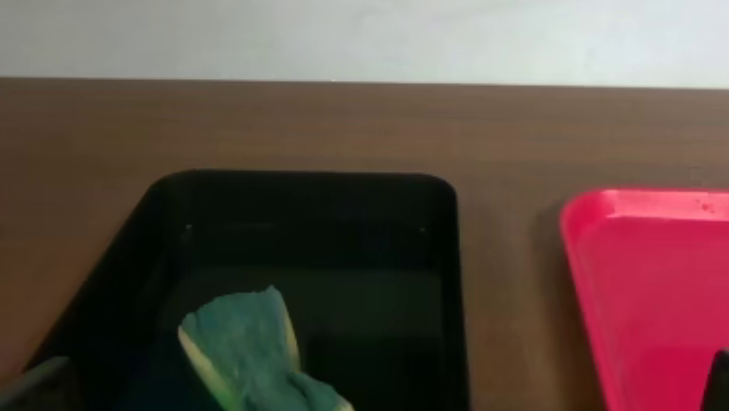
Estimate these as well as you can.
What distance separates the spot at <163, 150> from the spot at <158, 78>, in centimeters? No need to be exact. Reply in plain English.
A straight line from the spot at <163, 150> to the spot at <158, 78> would be 16 cm long.
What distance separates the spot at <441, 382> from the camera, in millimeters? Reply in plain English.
The spot at <441, 382> sits 308 mm from the camera.
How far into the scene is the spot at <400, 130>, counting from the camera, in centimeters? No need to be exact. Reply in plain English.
The spot at <400, 130> lies at roughly 53 cm from the camera.
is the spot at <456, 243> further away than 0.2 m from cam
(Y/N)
Y
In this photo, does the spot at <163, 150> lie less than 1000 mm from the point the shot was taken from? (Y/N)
Y
